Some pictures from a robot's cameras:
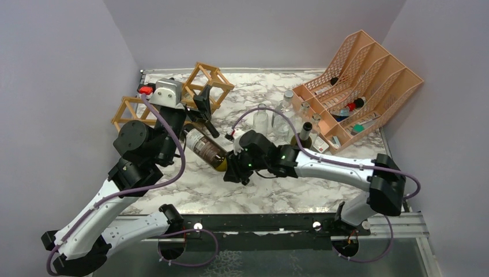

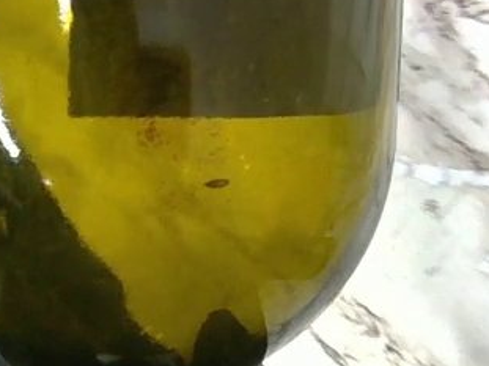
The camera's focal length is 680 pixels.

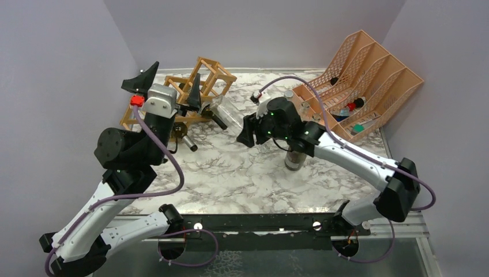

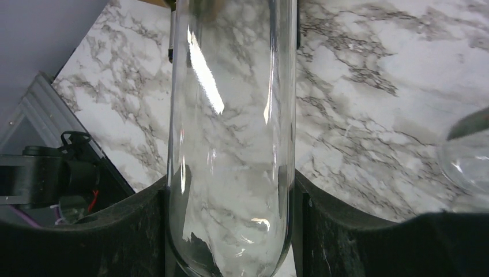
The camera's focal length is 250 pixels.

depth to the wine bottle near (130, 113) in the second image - 8.2 cm
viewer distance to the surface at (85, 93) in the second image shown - 8.1 cm
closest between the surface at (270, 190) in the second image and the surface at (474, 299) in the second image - the surface at (270, 190) in the second image
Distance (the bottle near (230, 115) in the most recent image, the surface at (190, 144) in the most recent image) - 2.0 cm
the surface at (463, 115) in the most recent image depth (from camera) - 29.8 cm
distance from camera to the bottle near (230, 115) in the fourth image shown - 9.7 cm
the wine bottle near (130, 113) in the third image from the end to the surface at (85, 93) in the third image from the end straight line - 0.6 cm
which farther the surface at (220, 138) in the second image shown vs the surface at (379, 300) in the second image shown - the surface at (379, 300) in the second image shown
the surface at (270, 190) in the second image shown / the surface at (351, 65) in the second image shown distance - 2.1 cm
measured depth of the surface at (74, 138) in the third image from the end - 8.2 cm
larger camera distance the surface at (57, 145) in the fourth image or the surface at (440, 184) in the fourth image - the surface at (57, 145) in the fourth image
